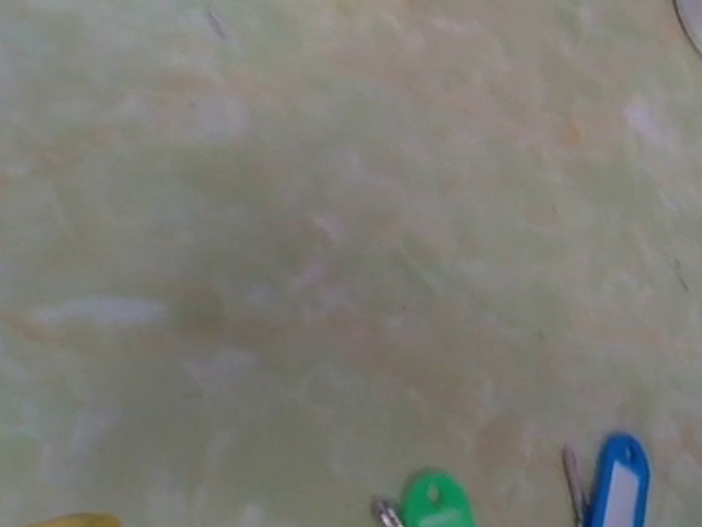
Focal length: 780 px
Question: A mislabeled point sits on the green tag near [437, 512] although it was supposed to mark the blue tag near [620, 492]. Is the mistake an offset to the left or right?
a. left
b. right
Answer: a

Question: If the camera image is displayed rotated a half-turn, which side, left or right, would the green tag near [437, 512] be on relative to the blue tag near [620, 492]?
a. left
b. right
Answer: b

